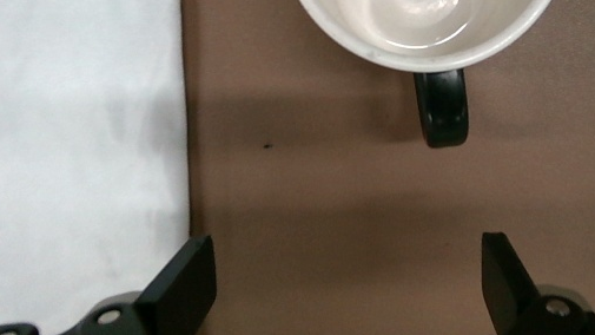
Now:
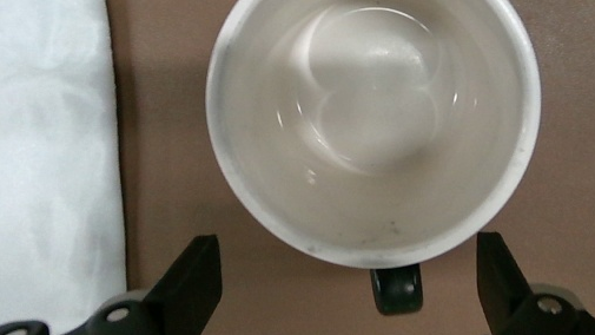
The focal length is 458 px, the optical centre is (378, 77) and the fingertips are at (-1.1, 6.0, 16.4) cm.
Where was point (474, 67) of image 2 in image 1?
out of view
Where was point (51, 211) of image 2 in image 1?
[124, 91]
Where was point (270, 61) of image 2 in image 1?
out of view
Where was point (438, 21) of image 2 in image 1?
out of view
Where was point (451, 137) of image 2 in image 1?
[488, 16]
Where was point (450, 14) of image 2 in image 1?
out of view
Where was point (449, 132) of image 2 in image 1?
[486, 14]
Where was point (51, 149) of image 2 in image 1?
[124, 35]
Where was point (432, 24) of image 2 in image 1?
out of view
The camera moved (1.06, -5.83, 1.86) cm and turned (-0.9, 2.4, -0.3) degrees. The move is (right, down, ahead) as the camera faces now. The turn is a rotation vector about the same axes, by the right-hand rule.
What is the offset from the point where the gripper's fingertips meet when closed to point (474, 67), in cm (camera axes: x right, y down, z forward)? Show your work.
Match in image 1: out of view, so can't triangulate
Depth: about 18.2 cm
Right of the camera = (x - centre x) * depth / focal length = (474 - 378) * 18.2 / 458 = 3.8 cm
Down from the camera = (y - centre y) * depth / focal length = (67 - 77) * 18.2 / 458 = -0.4 cm
From the fingertips = (right, down, depth) - fingertips = (3.8, -0.4, 18.2) - (-1.1, 6.0, 16.4) = (4.9, -6.4, 1.8) cm
Is that point where the fingertips would close? no
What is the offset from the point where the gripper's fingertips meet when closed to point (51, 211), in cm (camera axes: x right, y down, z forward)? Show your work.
Match in image 1: (124, 91)
Lens distortion: small
With the camera's turn undone = (124, 91) rotated by (0.9, -2.4, 0.3) degrees = (98, 83)
Disparity in y = 83 - 211 = -128 px
Pixels from centre = 83 - 77 = 6 px
Depth = (focal length * move down - pixels from centre * move ahead) / disparity = (458 * (-5.83) - 6 * 1.86) / (-128) = (-2670.14 - 11.16) / (-128) = -2681.3 / (-128) = 20.9 cm
Right of the camera: about -15.2 cm
Down from the camera: about 6.2 cm
From the fingertips = (right, down, depth) - fingertips = (-15.2, 6.2, 20.9) - (-1.1, 6.0, 16.4) = (-14.1, 0.2, 4.5) cm
Is that point where the fingertips would close? no
